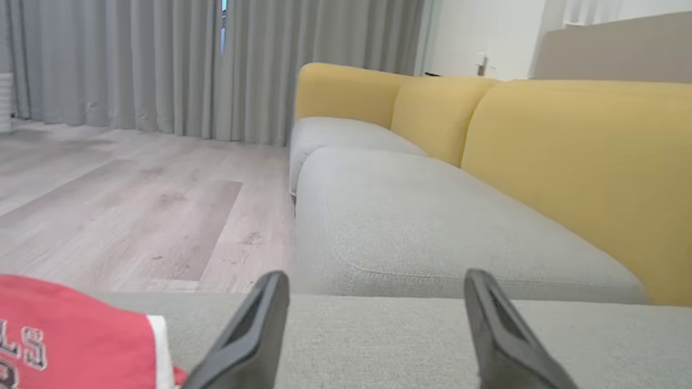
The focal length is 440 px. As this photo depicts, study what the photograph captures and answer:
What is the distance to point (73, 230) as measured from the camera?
1472mm

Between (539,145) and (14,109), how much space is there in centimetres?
361.0

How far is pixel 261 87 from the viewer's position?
3557 millimetres

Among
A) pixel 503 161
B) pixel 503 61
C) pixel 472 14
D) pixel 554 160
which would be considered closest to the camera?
pixel 554 160

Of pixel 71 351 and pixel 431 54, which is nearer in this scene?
pixel 71 351

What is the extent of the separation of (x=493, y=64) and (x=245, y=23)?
6.557ft

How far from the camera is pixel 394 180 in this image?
1086 mm

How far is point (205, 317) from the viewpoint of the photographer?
363mm

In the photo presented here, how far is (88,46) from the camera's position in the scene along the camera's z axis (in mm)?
3330

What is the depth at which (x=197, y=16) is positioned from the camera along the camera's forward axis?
338.9 cm

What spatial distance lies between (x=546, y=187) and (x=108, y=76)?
129.57 inches

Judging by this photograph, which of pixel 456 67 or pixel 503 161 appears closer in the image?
pixel 503 161

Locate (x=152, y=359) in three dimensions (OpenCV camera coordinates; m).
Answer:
(-0.098, 0.083, 0.220)

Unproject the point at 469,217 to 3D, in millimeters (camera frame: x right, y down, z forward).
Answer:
(233, 44, 825)

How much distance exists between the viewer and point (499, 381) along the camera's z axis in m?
0.08

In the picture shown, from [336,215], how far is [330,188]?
197mm

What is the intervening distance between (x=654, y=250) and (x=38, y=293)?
2.905 ft

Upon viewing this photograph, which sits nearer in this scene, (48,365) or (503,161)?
(48,365)

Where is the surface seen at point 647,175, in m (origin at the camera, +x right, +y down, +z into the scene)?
(0.565, -0.039, 0.801)

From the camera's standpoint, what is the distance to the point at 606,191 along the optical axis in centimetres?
90.1

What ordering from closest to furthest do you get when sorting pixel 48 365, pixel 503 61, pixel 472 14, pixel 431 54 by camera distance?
pixel 48 365, pixel 503 61, pixel 472 14, pixel 431 54

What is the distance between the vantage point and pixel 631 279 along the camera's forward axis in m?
0.73

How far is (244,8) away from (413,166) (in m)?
2.62
